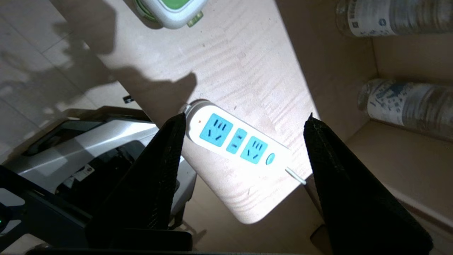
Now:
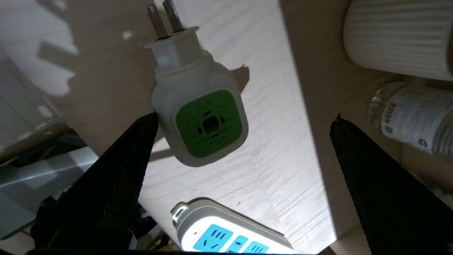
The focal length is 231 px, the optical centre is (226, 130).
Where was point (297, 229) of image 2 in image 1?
[293, 140]
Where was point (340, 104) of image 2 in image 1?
[310, 10]
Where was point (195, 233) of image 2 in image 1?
[199, 121]
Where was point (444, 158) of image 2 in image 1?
[401, 29]
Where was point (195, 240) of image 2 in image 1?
[200, 129]
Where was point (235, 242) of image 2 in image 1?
[236, 135]
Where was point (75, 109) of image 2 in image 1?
[85, 8]
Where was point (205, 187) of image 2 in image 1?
[203, 89]
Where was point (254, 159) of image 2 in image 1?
[242, 62]
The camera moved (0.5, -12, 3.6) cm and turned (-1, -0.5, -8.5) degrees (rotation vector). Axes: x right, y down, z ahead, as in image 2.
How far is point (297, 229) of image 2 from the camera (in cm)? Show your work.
Same point in image 1: (293, 140)
Lens distortion: small
With the camera's turn undone = (293, 140) rotated by (1, 0.5, 8.5) degrees = (293, 146)
Disparity in y = 146 - 229 = -83 px
Pixels from centre = 146 - 130 = 16 px
Depth = (focal length × move down - pixels from centre × move ahead) / disparity = (231 × (-12) - 16 × 3.6) / (-83) = (-2772 - 57.6) / (-83) = -2829.6 / (-83) = 34.1 cm
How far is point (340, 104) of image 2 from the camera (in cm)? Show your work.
Same point in image 1: (310, 10)
Lens distortion: small
With the camera's turn undone = (310, 10) rotated by (1, 0.5, 8.5) degrees = (330, 19)
Disparity in y = 19 - 104 = -85 px
Pixels from centre = 19 - 130 = -111 px
Depth = (focal length × move down - pixels from centre × move ahead) / disparity = (231 × (-12) - (-111) × 3.6) / (-85) = (-2772 - (-399.6)) / (-85) = -2372.4 / (-85) = 27.9 cm
